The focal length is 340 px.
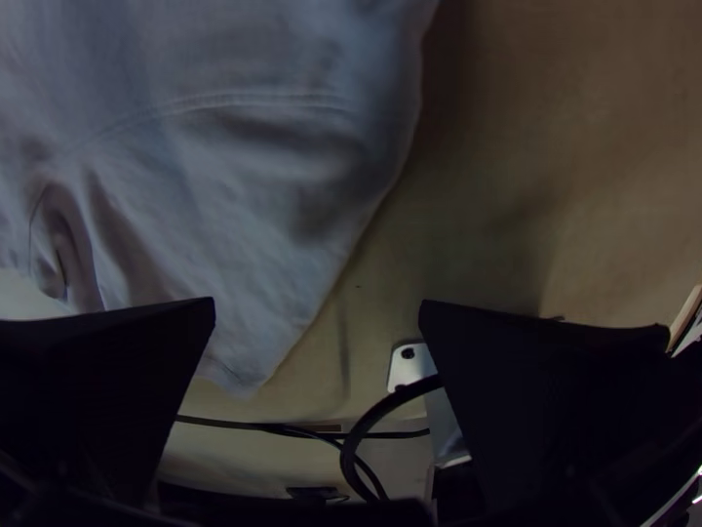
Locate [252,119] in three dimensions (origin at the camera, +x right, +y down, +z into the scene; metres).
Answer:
(-0.032, -0.047, 0.098)

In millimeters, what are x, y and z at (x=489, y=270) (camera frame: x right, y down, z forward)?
(67, 5, 153)

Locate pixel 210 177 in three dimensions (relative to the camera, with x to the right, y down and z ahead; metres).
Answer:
(-0.051, -0.031, 0.111)

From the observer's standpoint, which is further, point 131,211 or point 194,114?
point 131,211

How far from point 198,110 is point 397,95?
6.6cm

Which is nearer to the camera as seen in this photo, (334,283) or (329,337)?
(334,283)

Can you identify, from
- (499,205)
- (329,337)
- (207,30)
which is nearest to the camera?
(207,30)

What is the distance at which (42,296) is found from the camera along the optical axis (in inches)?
6.23

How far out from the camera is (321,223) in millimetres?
123

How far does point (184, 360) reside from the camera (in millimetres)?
84

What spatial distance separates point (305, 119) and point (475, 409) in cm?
10.0

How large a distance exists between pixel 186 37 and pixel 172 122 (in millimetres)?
31

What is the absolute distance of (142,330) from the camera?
0.212 ft

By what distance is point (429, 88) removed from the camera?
0.326ft

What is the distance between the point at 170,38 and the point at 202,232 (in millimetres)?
77

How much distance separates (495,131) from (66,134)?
0.172 m

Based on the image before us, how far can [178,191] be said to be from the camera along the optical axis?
11.4 cm

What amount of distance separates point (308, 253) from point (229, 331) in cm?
6.9

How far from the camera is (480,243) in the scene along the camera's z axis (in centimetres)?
14.2

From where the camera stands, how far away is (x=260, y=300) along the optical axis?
0.150 m

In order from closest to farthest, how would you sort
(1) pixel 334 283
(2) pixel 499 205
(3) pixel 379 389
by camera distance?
(2) pixel 499 205
(1) pixel 334 283
(3) pixel 379 389

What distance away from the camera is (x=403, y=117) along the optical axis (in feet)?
0.312

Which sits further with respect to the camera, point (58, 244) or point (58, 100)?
point (58, 244)
